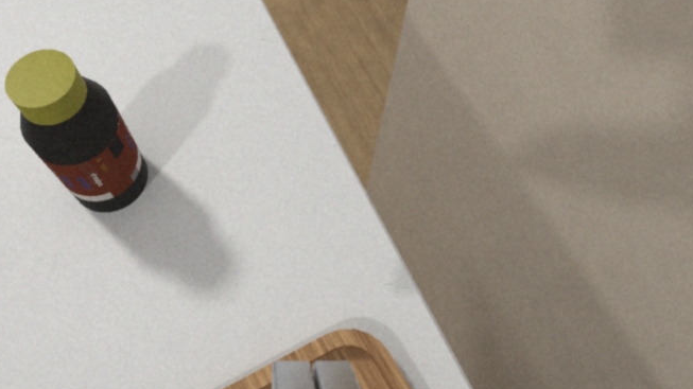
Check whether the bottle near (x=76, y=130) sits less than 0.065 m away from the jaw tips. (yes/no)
No.
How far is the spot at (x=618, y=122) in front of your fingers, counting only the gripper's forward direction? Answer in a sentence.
Along the gripper's pointing direction, the spot at (x=618, y=122) lies ahead of the fingertips by 26.6 cm.
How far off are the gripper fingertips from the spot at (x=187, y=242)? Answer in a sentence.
From the end effector fingertips to the spot at (x=187, y=242) it is 13.6 cm.
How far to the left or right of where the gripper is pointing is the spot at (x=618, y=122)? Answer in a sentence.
Measured sideways from the fingers, the position of the spot at (x=618, y=122) is 26.2 cm right.
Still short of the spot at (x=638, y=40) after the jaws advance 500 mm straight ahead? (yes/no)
No.
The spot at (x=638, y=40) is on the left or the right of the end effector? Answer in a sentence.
Relative to my fingers, the spot at (x=638, y=40) is on my right.
